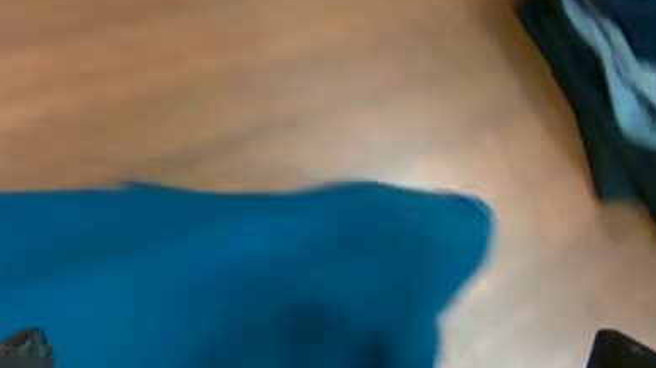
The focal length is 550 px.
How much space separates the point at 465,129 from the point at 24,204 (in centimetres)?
29.3

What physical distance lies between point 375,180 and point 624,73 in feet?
0.80

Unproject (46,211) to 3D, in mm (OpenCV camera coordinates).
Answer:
(-139, 13, 270)

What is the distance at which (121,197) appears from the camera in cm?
28.7

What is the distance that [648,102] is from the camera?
44.6 cm

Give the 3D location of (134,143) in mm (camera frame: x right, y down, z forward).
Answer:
(-106, -22, 299)

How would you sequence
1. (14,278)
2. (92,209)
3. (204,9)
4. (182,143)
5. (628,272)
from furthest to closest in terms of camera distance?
(628,272)
(204,9)
(182,143)
(92,209)
(14,278)

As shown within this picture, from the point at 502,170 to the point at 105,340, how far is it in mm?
295

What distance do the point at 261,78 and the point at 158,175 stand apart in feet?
0.30

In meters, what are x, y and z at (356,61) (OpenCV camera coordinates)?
(0.020, -0.085, 0.382)

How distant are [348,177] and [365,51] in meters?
0.10

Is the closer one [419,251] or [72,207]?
[72,207]

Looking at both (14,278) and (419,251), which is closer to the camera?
(14,278)

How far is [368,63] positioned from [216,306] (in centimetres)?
19.6

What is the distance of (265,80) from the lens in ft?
1.13

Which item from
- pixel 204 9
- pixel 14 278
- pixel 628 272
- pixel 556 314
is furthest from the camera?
pixel 628 272

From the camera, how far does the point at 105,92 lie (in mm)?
299

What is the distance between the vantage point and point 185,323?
0.940 feet

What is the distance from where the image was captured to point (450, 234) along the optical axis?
377mm

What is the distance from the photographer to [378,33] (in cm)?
39.8

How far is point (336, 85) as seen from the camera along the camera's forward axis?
0.37 meters

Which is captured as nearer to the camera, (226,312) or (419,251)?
(226,312)

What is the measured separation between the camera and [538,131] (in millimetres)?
446
